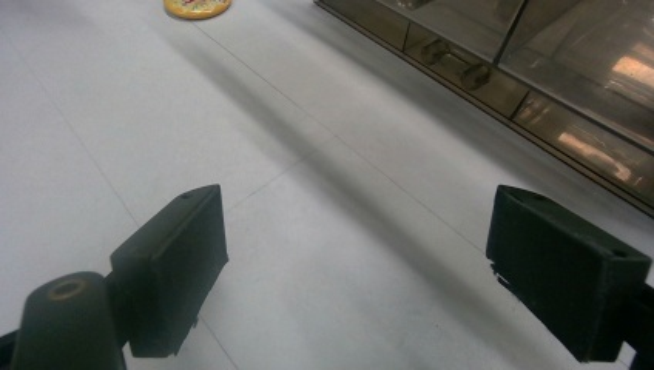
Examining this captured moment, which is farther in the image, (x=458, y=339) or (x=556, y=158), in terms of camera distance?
(x=556, y=158)

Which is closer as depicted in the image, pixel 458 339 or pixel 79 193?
pixel 458 339

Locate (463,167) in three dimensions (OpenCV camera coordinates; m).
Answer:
(0.064, -0.008, 0.157)

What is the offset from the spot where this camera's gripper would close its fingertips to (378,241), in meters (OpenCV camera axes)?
(0.012, 0.016, 0.023)

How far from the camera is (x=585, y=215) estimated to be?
0.474 ft

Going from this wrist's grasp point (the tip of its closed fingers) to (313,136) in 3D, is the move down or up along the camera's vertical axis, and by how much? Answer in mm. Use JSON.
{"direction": "up", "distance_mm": 30}

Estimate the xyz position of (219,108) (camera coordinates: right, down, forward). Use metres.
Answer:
(-0.056, -0.040, 0.175)

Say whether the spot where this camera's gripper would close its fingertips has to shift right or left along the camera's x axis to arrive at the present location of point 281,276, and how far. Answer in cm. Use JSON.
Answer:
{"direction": "left", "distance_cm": 2.6}

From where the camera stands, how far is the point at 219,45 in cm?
20.5

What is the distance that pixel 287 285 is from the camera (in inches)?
4.92

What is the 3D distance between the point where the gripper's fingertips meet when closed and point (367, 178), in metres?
0.043

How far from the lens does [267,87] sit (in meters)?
0.185

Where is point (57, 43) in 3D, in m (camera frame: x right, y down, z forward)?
(-0.163, -0.085, 0.202)

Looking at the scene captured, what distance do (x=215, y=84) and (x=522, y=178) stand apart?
164mm

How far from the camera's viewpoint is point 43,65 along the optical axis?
19.1 cm

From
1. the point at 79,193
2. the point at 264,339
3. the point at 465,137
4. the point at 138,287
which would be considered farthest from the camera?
the point at 465,137

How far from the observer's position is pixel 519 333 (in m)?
0.117

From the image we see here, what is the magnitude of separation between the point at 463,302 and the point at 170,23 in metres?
0.232

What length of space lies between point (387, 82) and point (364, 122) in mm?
35

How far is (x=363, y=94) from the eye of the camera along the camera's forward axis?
183 millimetres

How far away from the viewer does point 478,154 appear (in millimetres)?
162

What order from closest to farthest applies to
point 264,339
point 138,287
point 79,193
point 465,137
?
point 138,287, point 264,339, point 79,193, point 465,137

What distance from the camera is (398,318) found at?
11.9 centimetres

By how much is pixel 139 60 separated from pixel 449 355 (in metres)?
0.216

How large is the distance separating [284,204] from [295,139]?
3.7 cm

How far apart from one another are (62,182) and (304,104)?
0.118 metres
